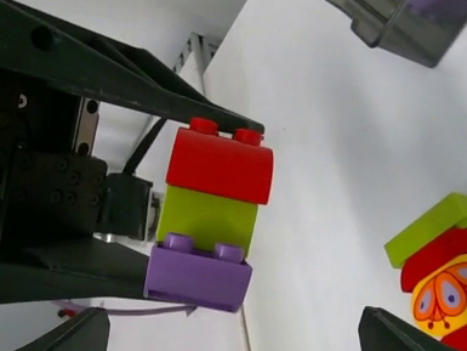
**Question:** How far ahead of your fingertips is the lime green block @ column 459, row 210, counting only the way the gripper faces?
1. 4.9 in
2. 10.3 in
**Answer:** 1. 4.9 in

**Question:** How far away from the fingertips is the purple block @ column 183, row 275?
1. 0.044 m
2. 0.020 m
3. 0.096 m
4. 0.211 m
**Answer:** 2. 0.020 m

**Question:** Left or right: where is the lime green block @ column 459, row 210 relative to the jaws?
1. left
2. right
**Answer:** 2. right

